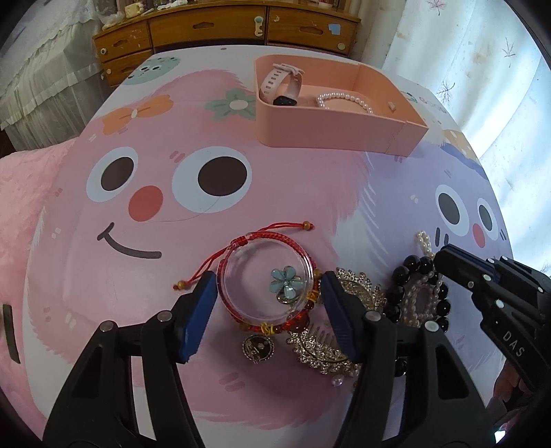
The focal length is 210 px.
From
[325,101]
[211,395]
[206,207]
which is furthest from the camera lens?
[325,101]

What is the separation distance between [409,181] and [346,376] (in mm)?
204

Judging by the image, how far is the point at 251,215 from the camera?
167 mm

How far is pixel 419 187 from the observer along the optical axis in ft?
0.65

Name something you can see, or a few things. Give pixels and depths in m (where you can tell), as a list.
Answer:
- pink box (330, 134): 0.188 m
- clear bangle (265, 279)

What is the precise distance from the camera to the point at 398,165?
208 millimetres

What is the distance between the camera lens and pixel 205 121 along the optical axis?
0.699 ft

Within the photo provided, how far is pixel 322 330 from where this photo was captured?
131 millimetres

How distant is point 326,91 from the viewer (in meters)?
0.26

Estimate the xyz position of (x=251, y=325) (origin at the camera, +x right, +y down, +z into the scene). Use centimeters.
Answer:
(-1.3, 7.1, 12.6)

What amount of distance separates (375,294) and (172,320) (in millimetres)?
142

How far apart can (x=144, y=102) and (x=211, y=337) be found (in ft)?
0.99

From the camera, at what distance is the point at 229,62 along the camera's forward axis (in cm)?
29.0

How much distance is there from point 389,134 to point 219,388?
0.888 feet

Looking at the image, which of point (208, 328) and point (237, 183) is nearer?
point (208, 328)

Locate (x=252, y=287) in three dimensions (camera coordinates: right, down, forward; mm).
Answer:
(-13, 49, 142)

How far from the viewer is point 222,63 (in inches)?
11.28

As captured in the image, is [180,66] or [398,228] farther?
[180,66]
